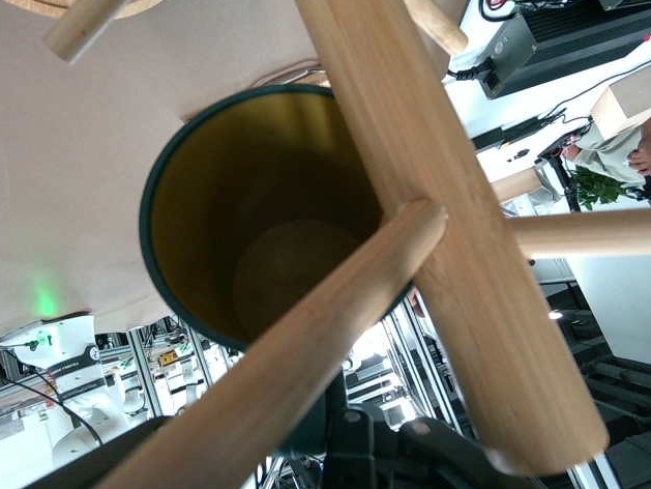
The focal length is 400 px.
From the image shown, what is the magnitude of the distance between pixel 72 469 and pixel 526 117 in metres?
1.079

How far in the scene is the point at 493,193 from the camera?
3.34 inches

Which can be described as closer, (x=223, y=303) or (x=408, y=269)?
(x=408, y=269)

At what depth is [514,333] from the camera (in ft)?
0.254

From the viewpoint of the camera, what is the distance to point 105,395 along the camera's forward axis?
1.080 metres

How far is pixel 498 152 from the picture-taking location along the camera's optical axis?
3.862ft

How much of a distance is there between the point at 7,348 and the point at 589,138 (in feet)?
6.320

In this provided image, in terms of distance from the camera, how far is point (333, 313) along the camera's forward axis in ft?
0.200

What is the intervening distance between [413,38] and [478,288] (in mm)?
57

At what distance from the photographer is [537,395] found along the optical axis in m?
0.075

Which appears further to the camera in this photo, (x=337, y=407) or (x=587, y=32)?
(x=587, y=32)

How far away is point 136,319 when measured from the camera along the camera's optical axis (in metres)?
1.567

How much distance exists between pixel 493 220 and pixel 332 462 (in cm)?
6.4

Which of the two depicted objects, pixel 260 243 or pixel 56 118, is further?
pixel 56 118

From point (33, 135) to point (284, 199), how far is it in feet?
1.097

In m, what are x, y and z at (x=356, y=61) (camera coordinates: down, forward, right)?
(-0.041, 0.090, 0.007)

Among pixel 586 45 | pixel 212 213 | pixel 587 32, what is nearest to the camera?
pixel 212 213

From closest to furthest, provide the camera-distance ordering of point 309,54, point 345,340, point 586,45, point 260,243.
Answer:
point 345,340
point 260,243
point 309,54
point 586,45

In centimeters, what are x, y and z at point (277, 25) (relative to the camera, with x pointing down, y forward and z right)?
(-19.3, 35.4, -4.2)

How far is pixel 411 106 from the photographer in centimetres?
8.6

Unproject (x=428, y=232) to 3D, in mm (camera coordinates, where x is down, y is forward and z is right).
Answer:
(-2, 79, 20)

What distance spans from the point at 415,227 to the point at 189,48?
337mm

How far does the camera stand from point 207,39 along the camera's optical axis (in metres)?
0.340
